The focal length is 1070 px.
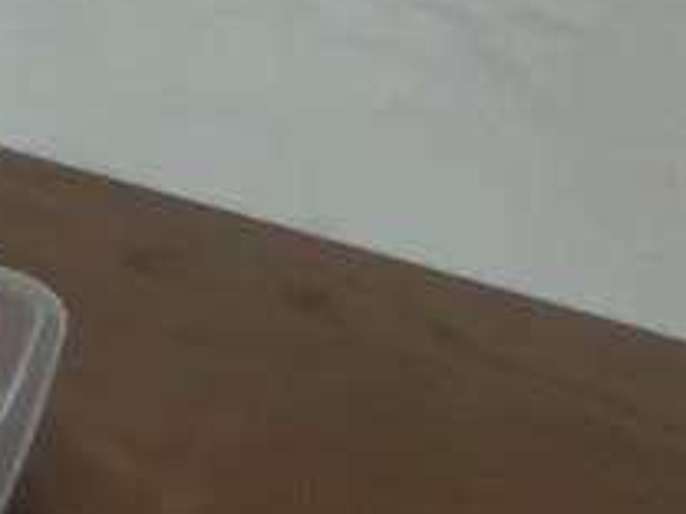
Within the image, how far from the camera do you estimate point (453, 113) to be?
1.978ft

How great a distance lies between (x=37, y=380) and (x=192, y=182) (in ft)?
1.181

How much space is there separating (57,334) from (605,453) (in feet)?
1.088

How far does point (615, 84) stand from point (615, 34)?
2.7 centimetres

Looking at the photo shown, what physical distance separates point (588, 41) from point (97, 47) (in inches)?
10.09

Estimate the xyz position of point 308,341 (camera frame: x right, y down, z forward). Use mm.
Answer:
(-18, 41, 520)

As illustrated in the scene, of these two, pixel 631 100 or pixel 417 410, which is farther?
pixel 631 100

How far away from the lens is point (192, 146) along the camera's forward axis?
595mm

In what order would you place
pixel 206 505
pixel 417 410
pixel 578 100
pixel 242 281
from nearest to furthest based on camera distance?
1. pixel 206 505
2. pixel 417 410
3. pixel 242 281
4. pixel 578 100

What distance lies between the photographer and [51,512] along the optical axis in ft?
1.149

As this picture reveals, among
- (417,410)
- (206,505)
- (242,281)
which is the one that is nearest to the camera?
(206,505)

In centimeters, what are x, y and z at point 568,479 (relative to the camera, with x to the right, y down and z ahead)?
(9.8, 10.0, 49.7)

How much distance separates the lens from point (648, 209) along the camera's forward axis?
64.0 centimetres

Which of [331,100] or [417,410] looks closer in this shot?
[417,410]

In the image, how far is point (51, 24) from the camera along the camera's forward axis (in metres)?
0.556

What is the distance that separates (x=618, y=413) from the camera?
1.873ft

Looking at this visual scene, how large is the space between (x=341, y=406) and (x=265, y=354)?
1.74 inches

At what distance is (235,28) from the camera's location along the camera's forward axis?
56.9cm

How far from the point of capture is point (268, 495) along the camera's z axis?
40.5 centimetres

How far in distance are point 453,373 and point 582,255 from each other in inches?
5.65

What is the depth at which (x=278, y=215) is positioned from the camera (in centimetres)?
61.9

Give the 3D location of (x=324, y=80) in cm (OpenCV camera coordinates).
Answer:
(-1.2, -9.4, 58.7)

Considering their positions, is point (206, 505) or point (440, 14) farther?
point (440, 14)
